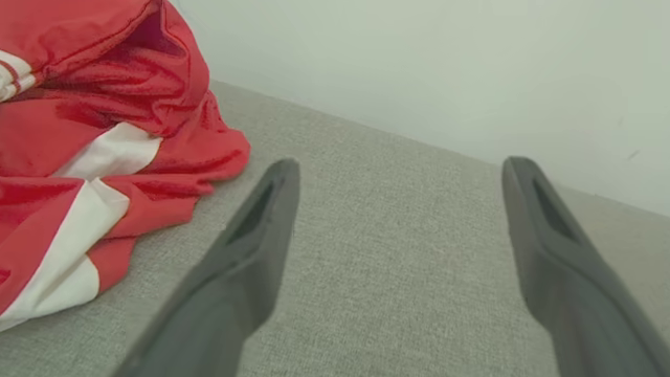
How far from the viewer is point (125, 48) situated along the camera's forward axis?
0.31m

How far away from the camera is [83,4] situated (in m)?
0.31

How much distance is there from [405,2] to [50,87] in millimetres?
383

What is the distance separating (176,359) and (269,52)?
1.936ft

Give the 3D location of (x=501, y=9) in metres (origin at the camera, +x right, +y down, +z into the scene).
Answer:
(0.188, -0.201, 0.538)

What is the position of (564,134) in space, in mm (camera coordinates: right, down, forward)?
(281, -66, 584)

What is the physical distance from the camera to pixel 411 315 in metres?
0.27

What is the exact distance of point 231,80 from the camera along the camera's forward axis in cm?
65.0

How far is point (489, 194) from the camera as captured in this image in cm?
40.2

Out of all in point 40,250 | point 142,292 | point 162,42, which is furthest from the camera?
point 162,42

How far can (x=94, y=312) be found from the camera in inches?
9.72

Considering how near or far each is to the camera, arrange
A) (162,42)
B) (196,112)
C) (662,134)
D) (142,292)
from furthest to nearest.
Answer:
(662,134) > (196,112) > (162,42) > (142,292)

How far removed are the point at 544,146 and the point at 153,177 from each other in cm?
46.8

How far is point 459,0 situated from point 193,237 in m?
0.41

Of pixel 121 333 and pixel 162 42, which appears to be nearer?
pixel 121 333

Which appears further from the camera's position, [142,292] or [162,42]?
[162,42]

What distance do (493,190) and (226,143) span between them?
8.57 inches

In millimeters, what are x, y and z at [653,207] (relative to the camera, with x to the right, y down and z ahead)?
(408, 26, 599)

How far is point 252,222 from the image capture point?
0.09 m

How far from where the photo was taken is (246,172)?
35.7cm

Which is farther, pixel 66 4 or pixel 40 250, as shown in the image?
pixel 66 4

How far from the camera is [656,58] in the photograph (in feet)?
1.71

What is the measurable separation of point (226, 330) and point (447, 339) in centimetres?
20.9
